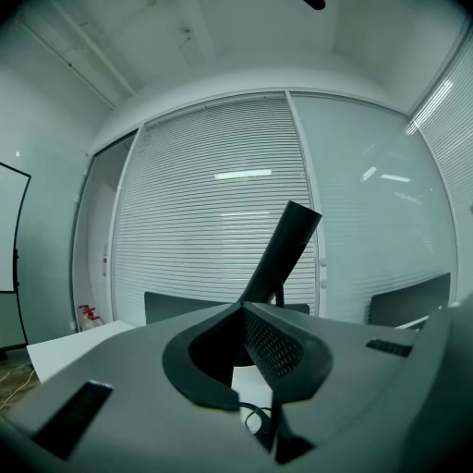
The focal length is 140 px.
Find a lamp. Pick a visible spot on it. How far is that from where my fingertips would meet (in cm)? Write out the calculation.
Where the fingertips would meet: at (248, 299), depth ≈ 11.0 cm
Lamp: at (285, 249), depth ≈ 16.0 cm
Forward = object depth - fingertip depth = 16.0 - 11.0 = 5.0 cm
Right of the fingertips ≈ 4.6 cm
Down from the fingertips ≈ -3.7 cm
Total distance = √(forward² + right² + down²) = √(5.0² + 4.6² + (-3.7)²) = 7.7 cm
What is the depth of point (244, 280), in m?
0.60
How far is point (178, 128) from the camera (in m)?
0.83
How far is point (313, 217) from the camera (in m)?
0.14
